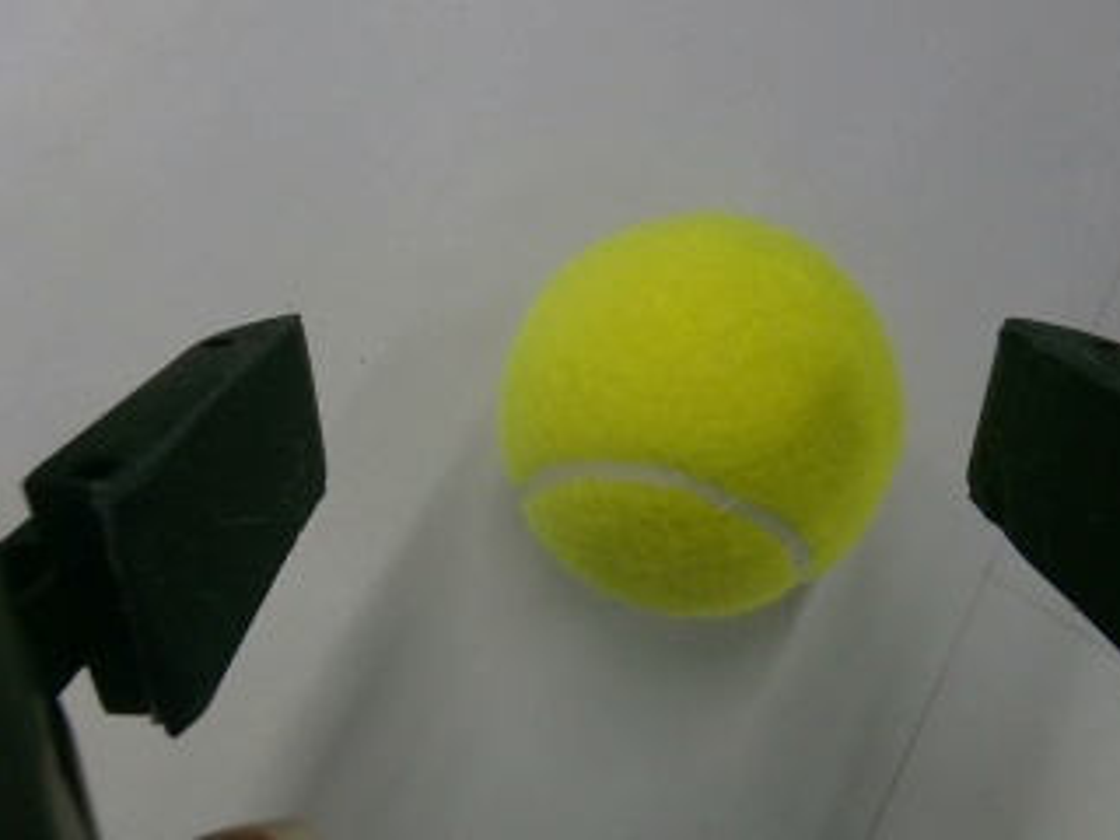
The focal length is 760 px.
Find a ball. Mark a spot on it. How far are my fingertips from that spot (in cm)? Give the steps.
Where the fingertips would meet: at (632, 387), depth ≈ 10.8 cm
Ball: at (698, 411), depth ≈ 9.8 cm
Ahead = object depth − fingertip depth = 9.8 − 10.8 = -1.0 cm
Right of the fingertips ≈ 0.8 cm
Down from the fingertips ≈ 0.3 cm
Distance = √(ahead² + right² + down²) = √((-1.0)² + 0.8² + 0.3²) = 1.3 cm
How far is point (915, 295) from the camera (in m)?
0.180
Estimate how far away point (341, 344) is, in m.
0.159
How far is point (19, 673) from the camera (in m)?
0.050
